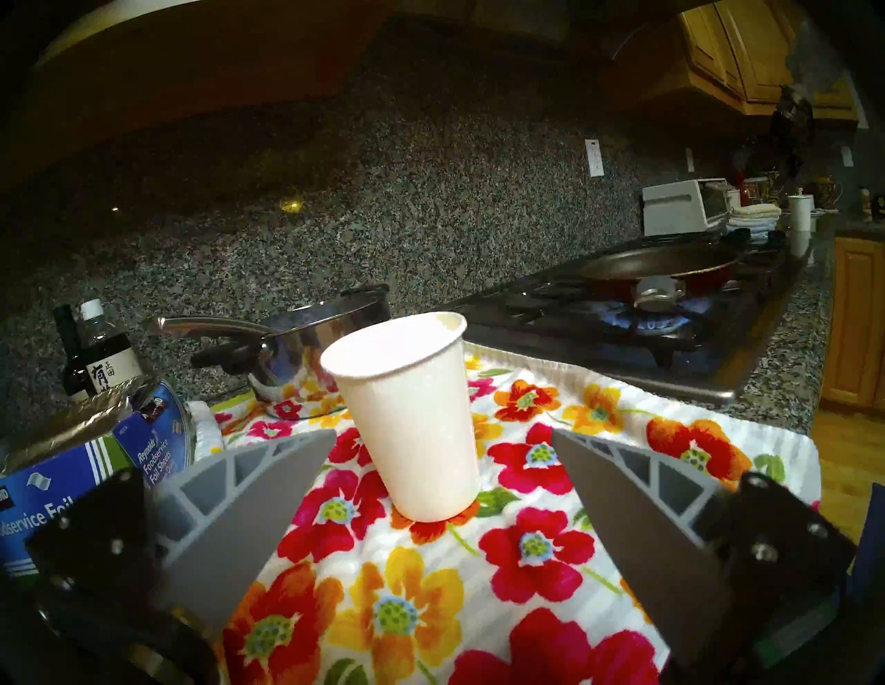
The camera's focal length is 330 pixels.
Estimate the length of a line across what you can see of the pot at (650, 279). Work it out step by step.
Real size: about 16.3 cm
Edge pixels: (590, 286), (735, 269)
Size in the image = sqrt((735 - 590)^2 + (286 - 269)^2) = 146 px
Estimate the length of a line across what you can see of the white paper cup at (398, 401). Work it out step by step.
Real size: about 12.2 cm
Edge pixels: (391, 319), (408, 517)
Size in the image = sqrt((408 - 391)^2 + (517 - 319)^2) = 199 px
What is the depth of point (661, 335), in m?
0.305
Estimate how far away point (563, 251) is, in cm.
92.5
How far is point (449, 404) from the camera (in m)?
0.167
